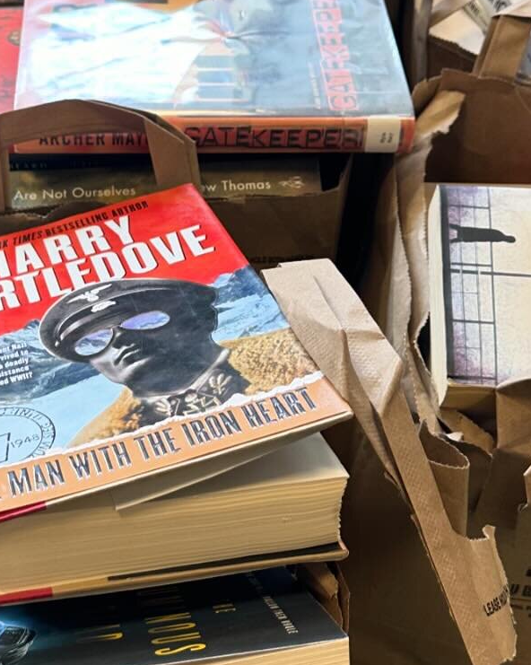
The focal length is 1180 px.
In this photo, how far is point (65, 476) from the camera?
0.68 m

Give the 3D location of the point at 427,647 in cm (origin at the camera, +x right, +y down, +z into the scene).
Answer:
(15, 30, 116)

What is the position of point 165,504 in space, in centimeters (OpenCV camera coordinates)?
(-6, 10, 71)

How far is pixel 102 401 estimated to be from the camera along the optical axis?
28.9 inches

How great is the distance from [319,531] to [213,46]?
1.67ft

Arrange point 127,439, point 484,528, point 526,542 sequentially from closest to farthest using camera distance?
point 127,439, point 484,528, point 526,542

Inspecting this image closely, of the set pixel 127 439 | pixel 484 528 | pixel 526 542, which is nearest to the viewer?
pixel 127 439

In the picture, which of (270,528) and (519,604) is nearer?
(270,528)

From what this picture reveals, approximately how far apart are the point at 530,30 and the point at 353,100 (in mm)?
200

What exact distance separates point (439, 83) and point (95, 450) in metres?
0.55

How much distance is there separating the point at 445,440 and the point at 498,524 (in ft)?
0.46

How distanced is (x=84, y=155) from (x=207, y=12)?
229mm

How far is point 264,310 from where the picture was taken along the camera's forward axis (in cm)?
81

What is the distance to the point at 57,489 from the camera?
2.21 ft

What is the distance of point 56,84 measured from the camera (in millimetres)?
1013

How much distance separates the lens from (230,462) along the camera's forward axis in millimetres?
707

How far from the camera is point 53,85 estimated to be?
3.32 feet

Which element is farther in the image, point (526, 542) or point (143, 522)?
point (526, 542)

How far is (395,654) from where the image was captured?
3.89 feet

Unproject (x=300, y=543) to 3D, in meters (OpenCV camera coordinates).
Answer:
(0.02, 0.13, 0.76)

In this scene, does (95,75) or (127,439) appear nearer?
(127,439)

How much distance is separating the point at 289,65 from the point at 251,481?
47cm

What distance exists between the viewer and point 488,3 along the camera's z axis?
1281 mm
